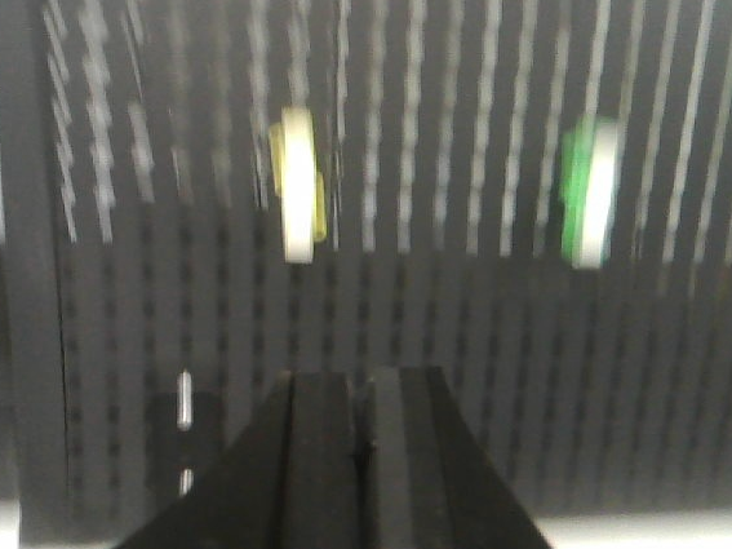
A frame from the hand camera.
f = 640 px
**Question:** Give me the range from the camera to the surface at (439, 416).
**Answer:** roughly 9.7 cm

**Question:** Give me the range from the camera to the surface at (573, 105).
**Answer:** roughly 29.1 cm

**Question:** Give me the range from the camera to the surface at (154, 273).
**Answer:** roughly 28.0 cm

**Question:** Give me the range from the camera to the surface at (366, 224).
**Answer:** roughly 29.0 cm

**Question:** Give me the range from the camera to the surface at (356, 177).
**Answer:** roughly 28.5 cm

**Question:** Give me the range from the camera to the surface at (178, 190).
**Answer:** roughly 27.4 cm

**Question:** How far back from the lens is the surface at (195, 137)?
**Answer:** roughly 27.0 cm

